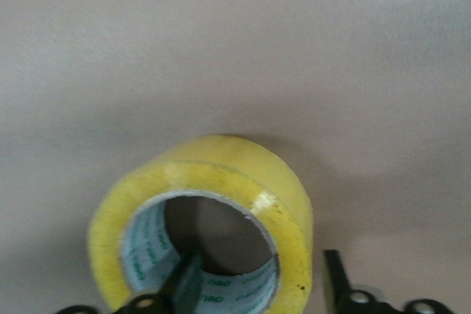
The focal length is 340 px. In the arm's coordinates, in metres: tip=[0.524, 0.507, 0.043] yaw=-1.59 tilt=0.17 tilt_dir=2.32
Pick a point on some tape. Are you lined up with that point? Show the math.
Tape: at (245, 310)
Going straight down, the gripper lands at: (273, 224)
Offset right in the picture ~ -0.009 m
Offset up in the picture ~ -0.025 m
Picture right, in the arm's axes = (cos(yaw), sin(yaw)) = (cos(-1.59), sin(-1.59)) = (-0.019, -1.000)
Picture up, in the arm's axes = (-sin(yaw), cos(yaw)) = (1.000, -0.019)
Move = offset right * picture right + offset up * picture up = -0.009 * (-0.019, -1.000) + (-0.025) * (1.000, -0.019) = (-0.025, 0.009) m
Target = tip + move = (0.524, 0.507) + (-0.025, 0.009) = (0.499, 0.516) m
Distance to move = sqrt((-0.025)**2 + 0.009**2) = 0.027 m
Lined up (within 0.02 m)? 0.027 >= 0.02, so no
